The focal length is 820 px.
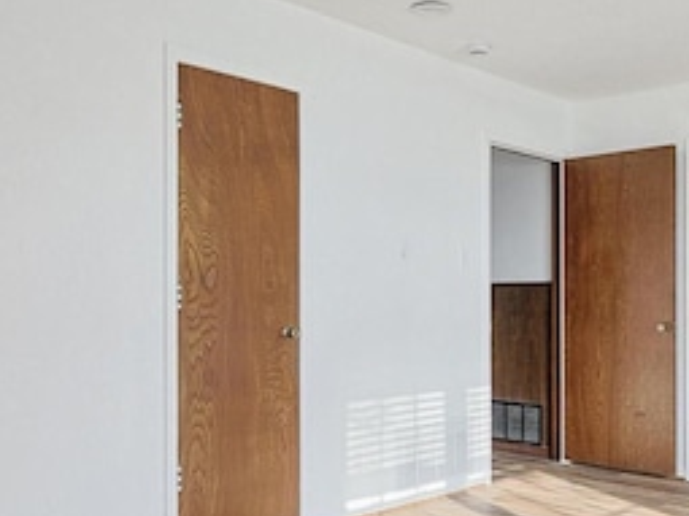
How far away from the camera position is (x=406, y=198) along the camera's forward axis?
4.57 m

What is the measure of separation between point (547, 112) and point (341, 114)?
6.24 feet

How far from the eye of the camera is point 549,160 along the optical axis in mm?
5743

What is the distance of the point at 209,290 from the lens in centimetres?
375

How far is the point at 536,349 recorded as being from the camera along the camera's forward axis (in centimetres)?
585

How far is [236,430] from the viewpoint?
3814 millimetres

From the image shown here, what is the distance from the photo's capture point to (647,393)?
5095 mm

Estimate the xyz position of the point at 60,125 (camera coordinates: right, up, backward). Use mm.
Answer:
(-1031, 491, -3353)

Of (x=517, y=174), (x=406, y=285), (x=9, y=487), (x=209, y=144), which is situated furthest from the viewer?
(x=517, y=174)

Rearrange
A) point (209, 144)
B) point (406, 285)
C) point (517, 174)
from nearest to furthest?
point (209, 144) < point (406, 285) < point (517, 174)

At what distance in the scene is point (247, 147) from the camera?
3.90 m

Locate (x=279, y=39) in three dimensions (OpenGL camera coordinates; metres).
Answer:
(-0.28, 1.03, -4.05)

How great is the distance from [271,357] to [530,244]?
2682mm

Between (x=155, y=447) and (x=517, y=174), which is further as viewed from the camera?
(x=517, y=174)

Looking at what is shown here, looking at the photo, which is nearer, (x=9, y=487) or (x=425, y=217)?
(x=9, y=487)

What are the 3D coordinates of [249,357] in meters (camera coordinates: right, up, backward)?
(-0.41, -0.46, -3.87)

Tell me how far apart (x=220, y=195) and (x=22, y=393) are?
1.14 m

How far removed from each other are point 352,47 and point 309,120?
52 centimetres

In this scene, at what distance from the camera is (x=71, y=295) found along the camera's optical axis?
11.0 ft

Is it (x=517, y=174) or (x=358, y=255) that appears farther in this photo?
(x=517, y=174)

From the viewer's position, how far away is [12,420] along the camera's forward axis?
318 centimetres

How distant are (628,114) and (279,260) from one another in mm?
2821

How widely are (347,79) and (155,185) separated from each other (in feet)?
4.05
